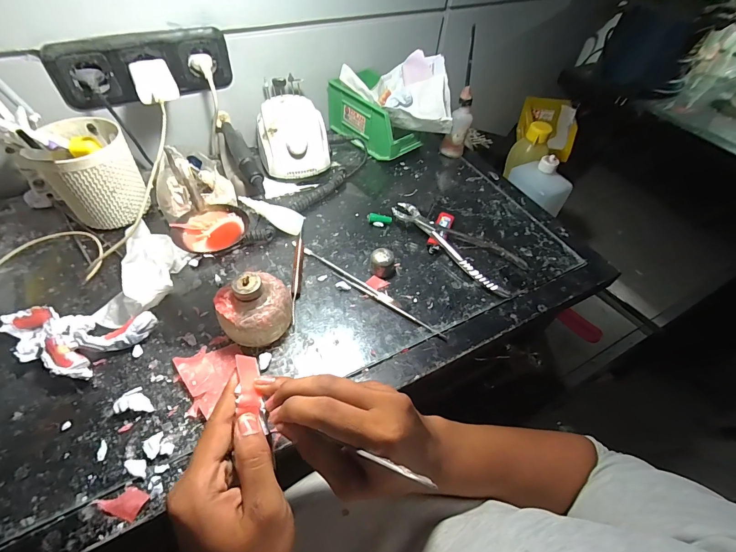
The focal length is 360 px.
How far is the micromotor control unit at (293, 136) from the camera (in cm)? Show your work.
Edges: (293, 94), (293, 180)
Real size across the line of sight ≈ 13.7 cm
Size in pixels = 180 − 94 = 86 px
Depth = focal length × real size ÷ size in pixels = 360 × 13.7 ÷ 86 = 57.3 cm
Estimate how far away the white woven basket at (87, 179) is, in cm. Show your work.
Edges: (45, 124), (133, 222)
Real size across the line of sight ≈ 17.1 cm
Size in pixels = √((133 − 45)² + (222 − 124)²) = 132 px
Depth = focal length × real size ÷ size in pixels = 360 × 17.1 ÷ 132 = 46.6 cm
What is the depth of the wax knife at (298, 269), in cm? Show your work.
Edges: (303, 224), (294, 325)
Real size across the line of sight ≈ 12.9 cm
Size in pixels = √((303 − 294)² + (325 − 224)²) = 101 px
Depth = focal length × real size ÷ size in pixels = 360 × 12.9 ÷ 101 = 46.0 cm
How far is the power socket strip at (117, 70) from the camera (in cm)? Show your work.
Edges: (51, 80), (228, 54)
Real size across the line of sight ≈ 24.9 cm
Size in pixels = √((228 − 51)² + (80 − 54)²) = 179 px
Depth = focal length × real size ÷ size in pixels = 360 × 24.9 ÷ 179 = 50.1 cm
